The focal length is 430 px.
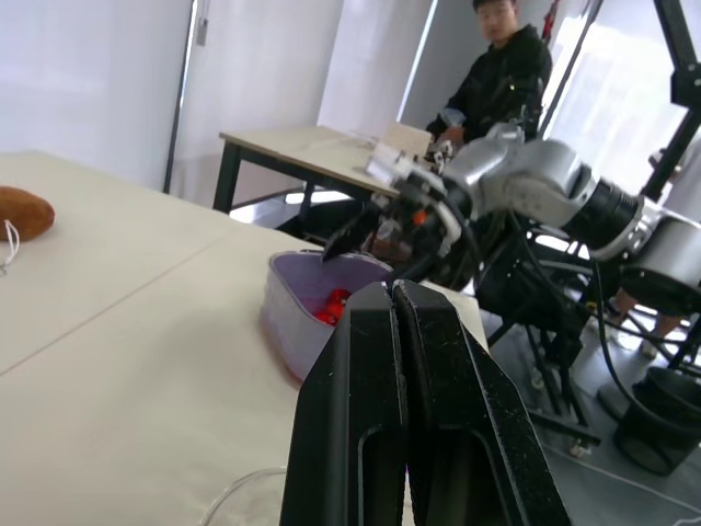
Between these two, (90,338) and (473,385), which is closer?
(473,385)

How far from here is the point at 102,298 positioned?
16.11 inches

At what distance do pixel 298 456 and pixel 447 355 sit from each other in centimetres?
2.6

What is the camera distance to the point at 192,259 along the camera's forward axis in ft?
1.738

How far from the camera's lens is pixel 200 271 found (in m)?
0.509

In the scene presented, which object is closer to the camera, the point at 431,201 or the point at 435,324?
the point at 435,324

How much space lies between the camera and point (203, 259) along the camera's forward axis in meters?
0.537

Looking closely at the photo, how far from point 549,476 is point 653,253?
35.4 centimetres

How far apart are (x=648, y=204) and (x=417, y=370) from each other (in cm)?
36.3

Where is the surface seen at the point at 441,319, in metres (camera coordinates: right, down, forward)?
(0.015, 0.010, 0.072)

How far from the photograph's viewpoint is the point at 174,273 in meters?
0.489

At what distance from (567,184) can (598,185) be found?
2.4 centimetres

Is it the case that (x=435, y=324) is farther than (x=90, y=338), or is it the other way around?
(x=90, y=338)

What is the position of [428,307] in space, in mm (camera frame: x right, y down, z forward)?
(13, 8, 75)

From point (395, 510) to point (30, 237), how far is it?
0.532 metres

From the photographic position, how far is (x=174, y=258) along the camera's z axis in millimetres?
521

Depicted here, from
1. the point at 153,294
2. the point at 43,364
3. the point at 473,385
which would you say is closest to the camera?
the point at 473,385

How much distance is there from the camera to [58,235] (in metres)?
0.492

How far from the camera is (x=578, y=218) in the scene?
0.350m

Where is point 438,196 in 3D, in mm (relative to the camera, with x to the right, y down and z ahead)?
(69, -53, 344)

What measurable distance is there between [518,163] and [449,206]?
0.244 feet

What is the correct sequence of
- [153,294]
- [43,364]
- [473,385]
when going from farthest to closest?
1. [153,294]
2. [43,364]
3. [473,385]

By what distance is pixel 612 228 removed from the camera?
0.344 meters
